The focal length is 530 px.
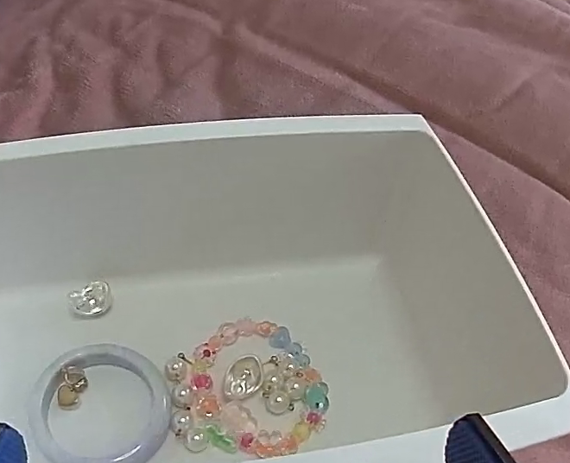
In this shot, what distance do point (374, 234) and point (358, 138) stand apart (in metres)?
0.073

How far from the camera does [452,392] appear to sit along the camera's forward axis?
0.249 meters

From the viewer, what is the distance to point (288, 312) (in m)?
0.298

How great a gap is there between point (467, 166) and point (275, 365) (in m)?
0.212

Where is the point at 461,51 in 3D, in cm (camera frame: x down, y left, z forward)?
(-17.0, -16.7, 46.0)

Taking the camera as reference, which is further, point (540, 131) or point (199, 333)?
point (540, 131)

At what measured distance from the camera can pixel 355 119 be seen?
26.8 cm

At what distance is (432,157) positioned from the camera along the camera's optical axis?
0.264m

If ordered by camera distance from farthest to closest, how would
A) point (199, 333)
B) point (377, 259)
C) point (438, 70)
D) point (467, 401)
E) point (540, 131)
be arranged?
point (438, 70) > point (540, 131) > point (377, 259) > point (199, 333) > point (467, 401)

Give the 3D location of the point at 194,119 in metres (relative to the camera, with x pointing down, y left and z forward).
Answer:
(-0.085, 0.067, 0.393)

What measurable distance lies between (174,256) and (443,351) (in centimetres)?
15.5

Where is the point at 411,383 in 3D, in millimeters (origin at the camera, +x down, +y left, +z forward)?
(81, -70, 274)

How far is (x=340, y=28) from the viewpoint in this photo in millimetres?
468

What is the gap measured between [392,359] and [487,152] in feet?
0.647

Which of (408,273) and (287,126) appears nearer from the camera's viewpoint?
(287,126)

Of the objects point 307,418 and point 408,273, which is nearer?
point 307,418

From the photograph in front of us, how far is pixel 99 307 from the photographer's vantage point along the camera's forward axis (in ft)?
0.931

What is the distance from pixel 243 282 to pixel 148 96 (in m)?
0.193

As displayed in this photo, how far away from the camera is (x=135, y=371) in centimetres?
25.9

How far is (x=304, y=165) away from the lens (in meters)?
0.270

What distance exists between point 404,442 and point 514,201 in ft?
0.853

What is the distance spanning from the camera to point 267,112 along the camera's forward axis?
400mm

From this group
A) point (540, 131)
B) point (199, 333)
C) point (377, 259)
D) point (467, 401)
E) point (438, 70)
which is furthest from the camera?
point (438, 70)
